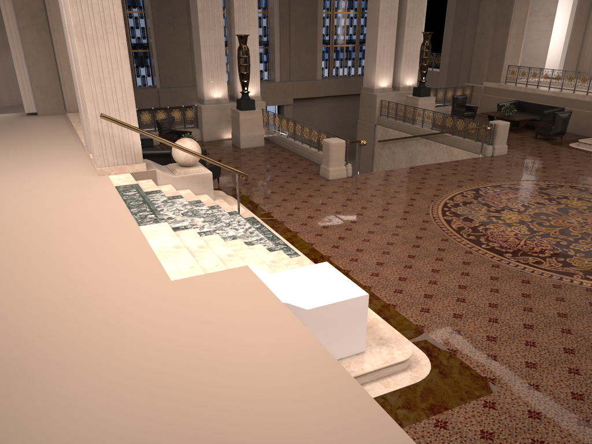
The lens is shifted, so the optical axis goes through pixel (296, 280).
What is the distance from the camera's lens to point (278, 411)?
320 centimetres

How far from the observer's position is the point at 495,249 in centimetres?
785

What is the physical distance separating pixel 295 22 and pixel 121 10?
1603 centimetres

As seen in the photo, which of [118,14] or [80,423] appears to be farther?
[118,14]

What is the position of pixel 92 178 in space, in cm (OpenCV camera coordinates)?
(-313, -156, 782)

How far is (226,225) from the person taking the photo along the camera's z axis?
23.4ft

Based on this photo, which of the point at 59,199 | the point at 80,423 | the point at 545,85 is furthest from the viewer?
the point at 545,85

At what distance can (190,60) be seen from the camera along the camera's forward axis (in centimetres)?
2020

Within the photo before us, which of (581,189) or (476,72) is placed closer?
(581,189)

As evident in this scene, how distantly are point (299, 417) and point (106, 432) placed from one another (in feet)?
3.81

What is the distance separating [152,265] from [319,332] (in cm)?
180

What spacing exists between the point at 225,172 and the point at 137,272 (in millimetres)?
7214

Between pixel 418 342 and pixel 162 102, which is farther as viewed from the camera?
pixel 162 102

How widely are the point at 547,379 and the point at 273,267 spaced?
126 inches

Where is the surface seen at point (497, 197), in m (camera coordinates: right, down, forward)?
(4.00, -1.65, 10.12)

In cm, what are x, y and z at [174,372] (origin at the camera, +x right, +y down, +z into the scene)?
(-84, 64, 355)

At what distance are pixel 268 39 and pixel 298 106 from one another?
10.1 feet

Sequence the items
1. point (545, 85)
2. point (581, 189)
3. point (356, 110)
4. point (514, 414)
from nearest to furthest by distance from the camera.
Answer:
point (514, 414), point (581, 189), point (545, 85), point (356, 110)

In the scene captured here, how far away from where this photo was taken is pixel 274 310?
14.1 feet

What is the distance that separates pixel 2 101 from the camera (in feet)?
60.9

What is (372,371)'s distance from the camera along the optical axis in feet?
16.1

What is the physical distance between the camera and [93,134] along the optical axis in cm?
769

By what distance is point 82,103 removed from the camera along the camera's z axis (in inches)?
314
